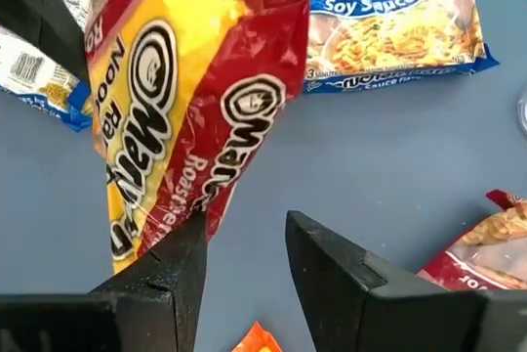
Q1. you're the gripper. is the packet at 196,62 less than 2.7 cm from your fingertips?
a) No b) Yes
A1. a) No

